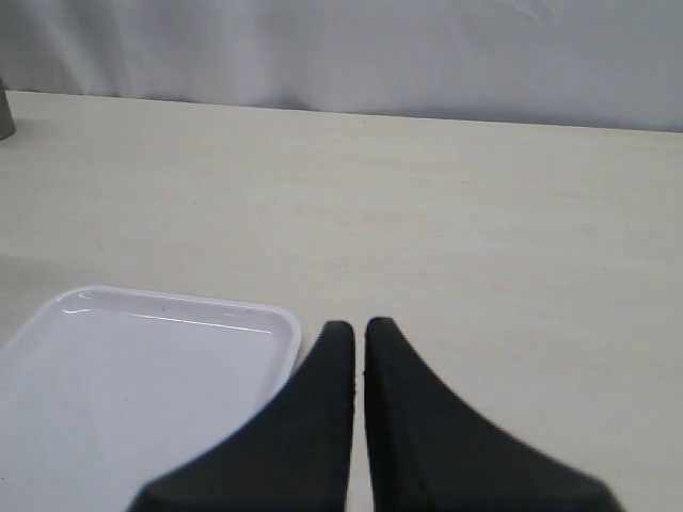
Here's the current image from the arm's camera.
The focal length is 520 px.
- Is the spot at pixel <590, 410> more distant from the camera than 200 millimetres?
- yes
- Which object, the tray at pixel <180, 305> or the spot at pixel <255, 213>, has more distance to the camera?
- the spot at pixel <255, 213>
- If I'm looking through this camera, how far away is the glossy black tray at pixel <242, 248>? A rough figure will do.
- not in the image
